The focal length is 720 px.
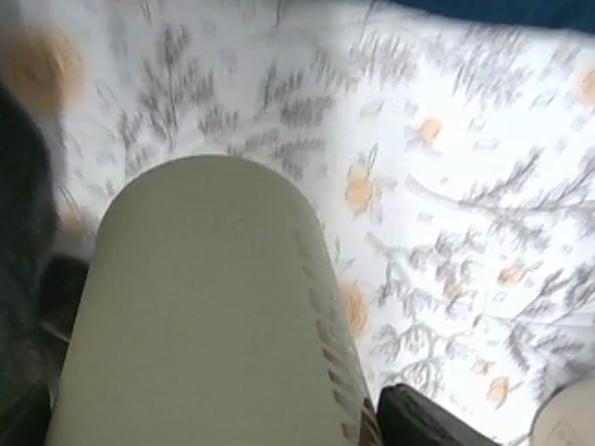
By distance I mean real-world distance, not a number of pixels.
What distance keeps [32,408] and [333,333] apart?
6.1 cm

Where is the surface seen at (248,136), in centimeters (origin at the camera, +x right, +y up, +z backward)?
(-2.3, 3.9, -33.4)

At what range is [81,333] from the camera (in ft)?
0.471

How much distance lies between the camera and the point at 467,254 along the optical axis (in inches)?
14.55

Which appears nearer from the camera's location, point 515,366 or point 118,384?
point 118,384

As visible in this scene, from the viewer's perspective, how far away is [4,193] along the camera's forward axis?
248 millimetres

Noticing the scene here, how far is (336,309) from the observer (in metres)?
0.163

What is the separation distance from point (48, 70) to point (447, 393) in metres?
0.257

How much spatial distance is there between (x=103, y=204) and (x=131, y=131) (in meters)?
0.037

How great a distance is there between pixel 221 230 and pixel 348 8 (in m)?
0.191

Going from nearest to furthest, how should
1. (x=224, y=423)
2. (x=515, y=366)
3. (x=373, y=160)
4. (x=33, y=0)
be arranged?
(x=224, y=423)
(x=33, y=0)
(x=373, y=160)
(x=515, y=366)

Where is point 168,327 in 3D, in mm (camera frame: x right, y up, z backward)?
(-24, -19, -128)

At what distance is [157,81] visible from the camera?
320 millimetres

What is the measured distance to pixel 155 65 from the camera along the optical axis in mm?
318

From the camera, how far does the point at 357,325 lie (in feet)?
1.224

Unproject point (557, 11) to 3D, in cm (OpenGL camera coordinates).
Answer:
(10.9, 8.9, -32.7)

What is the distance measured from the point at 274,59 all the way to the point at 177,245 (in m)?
0.187

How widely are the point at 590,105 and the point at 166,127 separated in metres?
0.197

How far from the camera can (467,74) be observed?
0.341 metres

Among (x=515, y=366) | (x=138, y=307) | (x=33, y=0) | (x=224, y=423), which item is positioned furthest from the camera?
(x=515, y=366)

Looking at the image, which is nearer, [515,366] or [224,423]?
[224,423]

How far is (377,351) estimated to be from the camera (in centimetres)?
38.0

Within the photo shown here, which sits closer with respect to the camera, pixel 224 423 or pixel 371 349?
pixel 224 423
